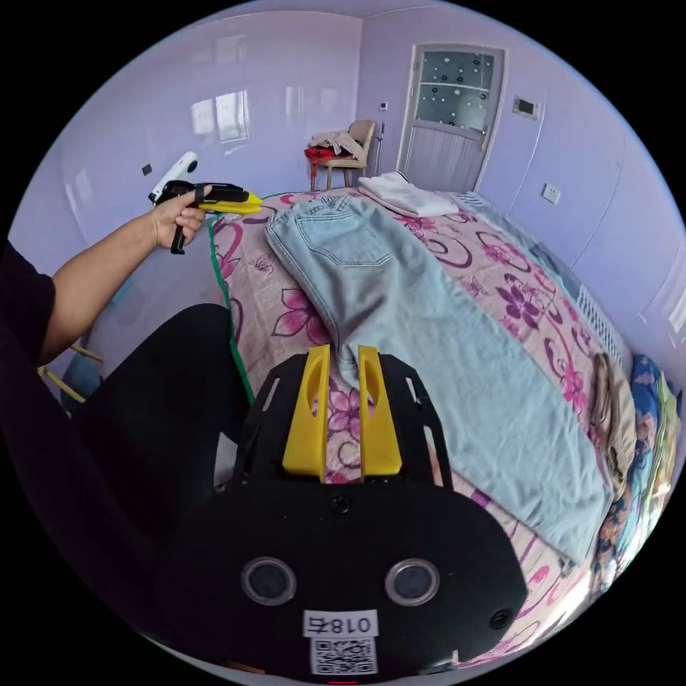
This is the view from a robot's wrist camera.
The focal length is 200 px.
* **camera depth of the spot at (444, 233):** 573 mm.
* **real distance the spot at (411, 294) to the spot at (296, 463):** 353 mm.
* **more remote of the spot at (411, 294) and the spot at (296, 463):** The spot at (411, 294).
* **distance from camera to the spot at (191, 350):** 268 mm.
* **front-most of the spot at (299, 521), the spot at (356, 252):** The spot at (299, 521).
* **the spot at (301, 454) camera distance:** 63 mm.
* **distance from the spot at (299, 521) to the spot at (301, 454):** 24 mm.
